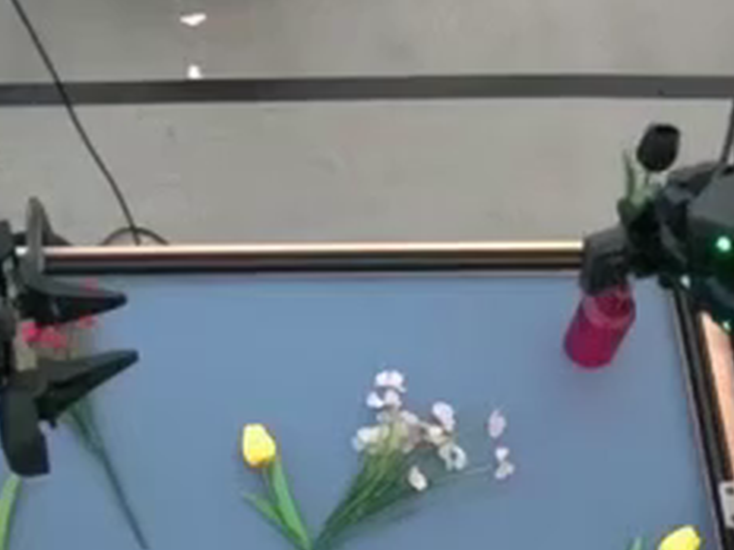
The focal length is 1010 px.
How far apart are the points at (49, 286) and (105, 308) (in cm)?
4.5
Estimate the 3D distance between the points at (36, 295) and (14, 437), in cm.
12.4
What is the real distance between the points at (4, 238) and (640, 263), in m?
0.522
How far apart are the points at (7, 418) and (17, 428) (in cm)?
1.0
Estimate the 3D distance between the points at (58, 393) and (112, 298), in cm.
8.1
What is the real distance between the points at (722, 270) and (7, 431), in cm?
53.1
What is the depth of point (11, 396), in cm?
66.6
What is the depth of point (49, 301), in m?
0.735
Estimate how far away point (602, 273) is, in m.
0.850
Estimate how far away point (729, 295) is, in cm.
78.8
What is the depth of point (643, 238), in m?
0.857
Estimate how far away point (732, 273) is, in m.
0.752
